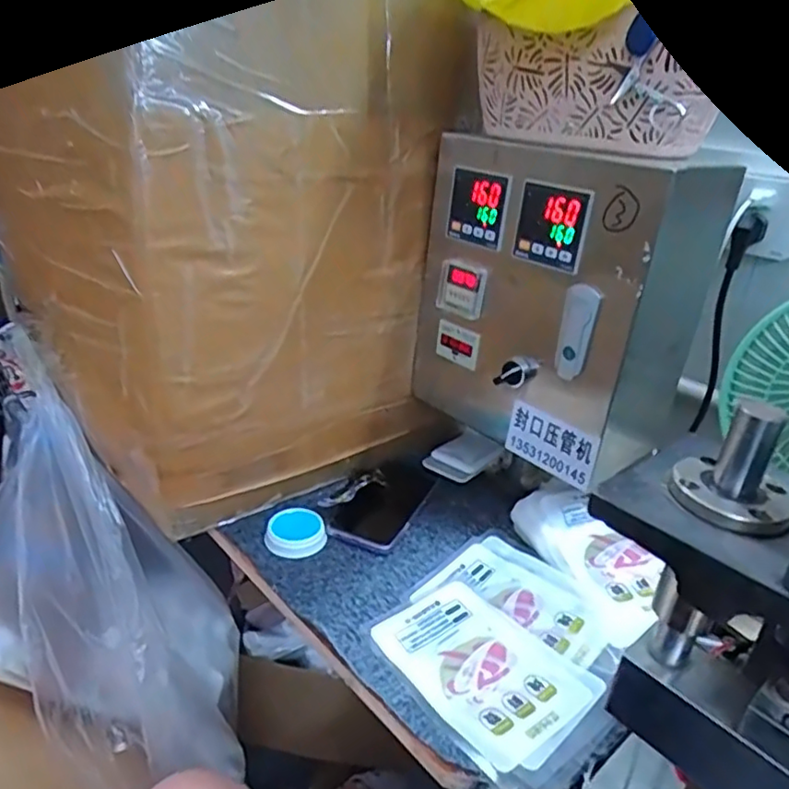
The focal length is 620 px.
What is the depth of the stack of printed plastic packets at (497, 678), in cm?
52.7
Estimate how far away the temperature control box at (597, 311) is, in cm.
65.3
